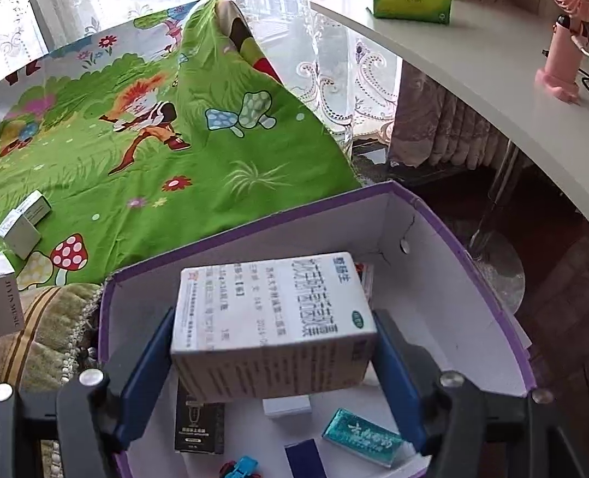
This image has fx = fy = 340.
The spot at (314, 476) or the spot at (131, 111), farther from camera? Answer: the spot at (131, 111)
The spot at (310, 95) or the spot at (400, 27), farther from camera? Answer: the spot at (310, 95)
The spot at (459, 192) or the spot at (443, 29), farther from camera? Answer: the spot at (459, 192)
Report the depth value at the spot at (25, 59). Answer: about 534 millimetres
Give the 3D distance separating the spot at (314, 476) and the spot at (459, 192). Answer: about 1114 millimetres
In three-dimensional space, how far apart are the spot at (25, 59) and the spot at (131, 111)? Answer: about 434 millimetres
